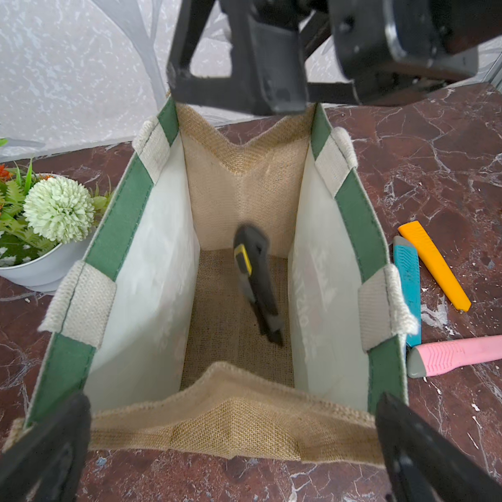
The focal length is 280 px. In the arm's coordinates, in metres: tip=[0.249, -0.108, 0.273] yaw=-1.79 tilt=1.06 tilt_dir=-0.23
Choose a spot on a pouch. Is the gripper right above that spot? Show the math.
Pouch: at (123, 231)
Where the gripper would land: (231, 437)
Error right in the image ≈ -0.076 m
Error up in the image ≈ 0.107 m
Image right, in the arm's axes = (cos(yaw), sin(yaw)) = (cos(-1.79), sin(-1.79)) = (-0.217, -0.976)
Image up, in the arm's axes = (-sin(yaw), cos(yaw)) = (0.976, -0.217)
Move = error right × image right + error up × image up = -0.076 × (-0.217, -0.976) + 0.107 × (0.976, -0.217) = (0.121, 0.051) m
Goal = tip + move = (0.249, -0.108) + (0.121, 0.051) = (0.370, -0.057) m
Distance to move = √(0.121² + 0.051²) = 0.131 m
Lined up (within 0.02 m)? 0.131 ≥ 0.02, so no
